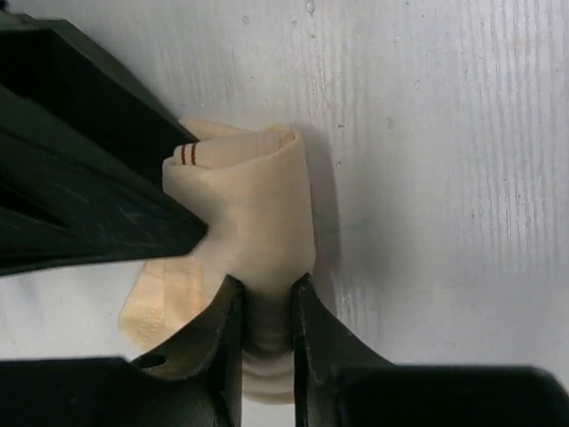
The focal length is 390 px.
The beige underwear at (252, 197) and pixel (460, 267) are 83 millimeters apart.
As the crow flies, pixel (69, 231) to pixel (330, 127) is 91 millimeters.
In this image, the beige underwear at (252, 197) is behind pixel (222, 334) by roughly 34 millimeters.
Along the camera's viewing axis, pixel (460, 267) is 143 millimeters out.
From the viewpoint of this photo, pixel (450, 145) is 133 millimeters away.
